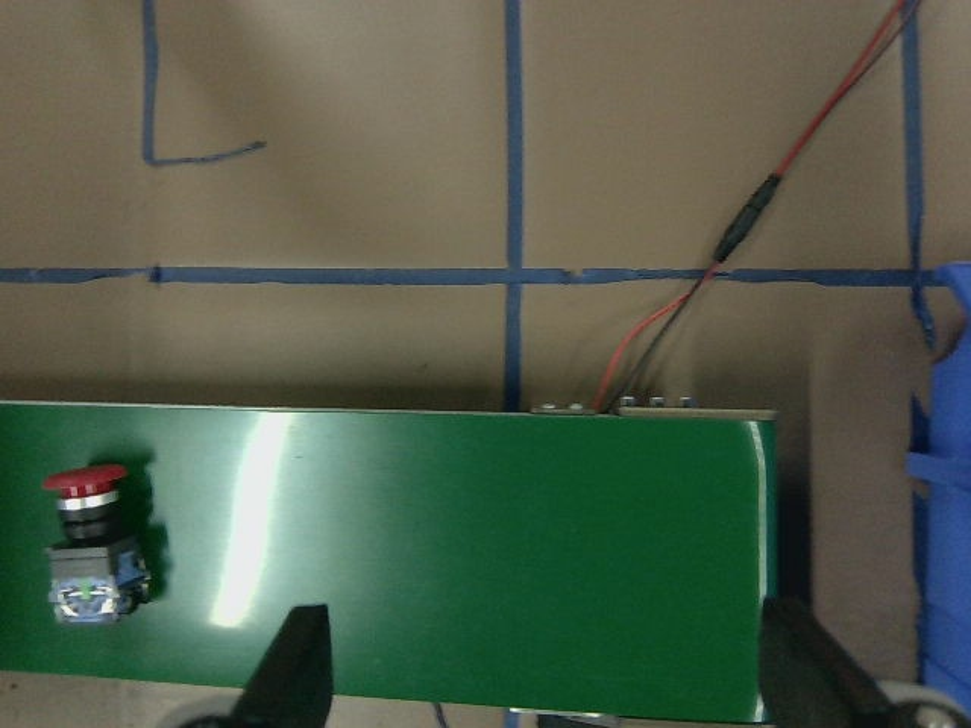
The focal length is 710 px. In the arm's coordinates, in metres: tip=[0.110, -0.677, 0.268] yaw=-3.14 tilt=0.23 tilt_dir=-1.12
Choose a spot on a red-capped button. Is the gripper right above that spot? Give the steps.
Red-capped button: at (85, 481)
Where the gripper would land: (554, 512)
Gap right in the picture: about -0.244 m
Gap up in the picture: about 0.020 m
Picture right, in the arm's axes = (cos(yaw), sin(yaw)) = (cos(-3.14), sin(-3.14)) = (-1.000, -0.002)
Picture up, in the arm's axes = (-sin(yaw), cos(yaw)) = (0.002, -1.000)
Move = gap right * picture right + gap up * picture up = -0.244 * (-1.000, -0.002) + 0.020 * (0.002, -1.000) = (0.244, -0.020) m
Goal = tip + move = (0.110, -0.677) + (0.244, -0.020) = (0.354, -0.697) m
Distance to move = sqrt(0.244^2 + (-0.020)^2) = 0.245 m
Lined up (within 0.02 m)? 0.245 >= 0.02, so no
